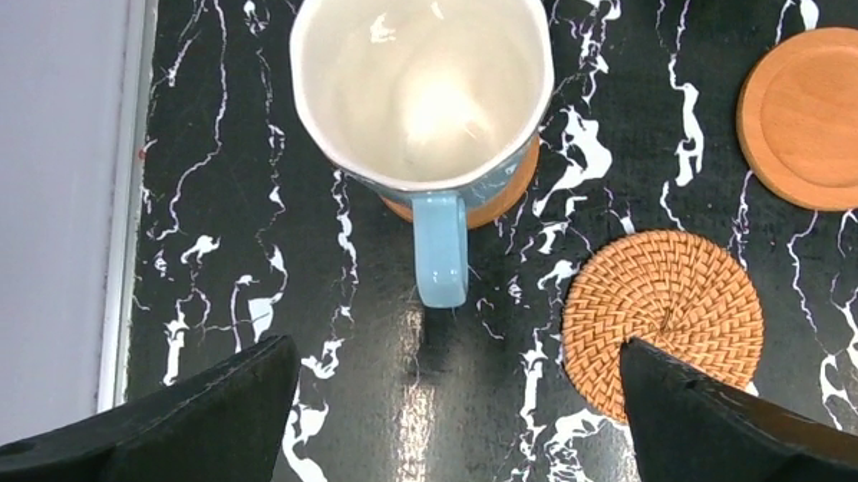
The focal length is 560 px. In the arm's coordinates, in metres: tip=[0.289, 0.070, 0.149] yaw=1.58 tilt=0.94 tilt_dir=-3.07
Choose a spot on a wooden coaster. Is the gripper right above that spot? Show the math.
Wooden coaster: at (827, 108)
Spot straight below the gripper: (477, 335)
Error right in the picture ≈ 0.171 m
Error up in the picture ≈ 0.114 m
Picture right, in the arm's axes = (cos(yaw), sin(yaw)) = (cos(1.58), sin(1.58)) = (-0.009, 1.000)
Picture up, in the arm's axes = (-sin(yaw), cos(yaw)) = (-1.000, -0.009)
Move = error right × picture right + error up × picture up = 0.171 × (-0.009, 1.000) + 0.114 × (-1.000, -0.009) = (-0.116, 0.170) m
Goal = tip + move = (0.289, 0.070) + (-0.116, 0.170) = (0.173, 0.240) m
Length of the move = √((-0.116)² + 0.170²) = 0.206 m
Lined up (within 0.02 m)? 0.206 ≥ 0.02, so no
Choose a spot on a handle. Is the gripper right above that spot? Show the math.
Handle: at (438, 215)
Spot straight below the gripper: (477, 335)
Error right in the picture ≈ -0.009 m
Error up in the picture ≈ 0.042 m
Picture right, in the arm's axes = (cos(yaw), sin(yaw)) = (cos(1.58), sin(1.58)) = (-0.009, 1.000)
Picture up, in the arm's axes = (-sin(yaw), cos(yaw)) = (-1.000, -0.009)
Move = error right × picture right + error up × picture up = -0.009 × (-0.009, 1.000) + 0.042 × (-1.000, -0.009) = (-0.042, -0.009) m
Goal = tip + move = (0.289, 0.070) + (-0.042, -0.009) = (0.247, 0.061) m
Length of the move = √((-0.042)² + (-0.009)²) = 0.043 m
Lined up (within 0.02 m)? 0.043 ≥ 0.02, so no
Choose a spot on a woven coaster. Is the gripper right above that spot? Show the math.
Woven coaster: at (670, 289)
Spot straight below the gripper: (477, 335)
Error right in the picture ≈ 0.095 m
Error up in the picture ≈ 0.025 m
Picture right, in the arm's axes = (cos(yaw), sin(yaw)) = (cos(1.58), sin(1.58)) = (-0.009, 1.000)
Picture up, in the arm's axes = (-sin(yaw), cos(yaw)) = (-1.000, -0.009)
Move = error right × picture right + error up × picture up = 0.095 × (-0.009, 1.000) + 0.025 × (-1.000, -0.009) = (-0.026, 0.095) m
Goal = tip + move = (0.289, 0.070) + (-0.026, 0.095) = (0.263, 0.165) m
Length of the move = √((-0.026)² + 0.095²) = 0.098 m
Lined up (within 0.02 m)? 0.098 ≥ 0.02, so no
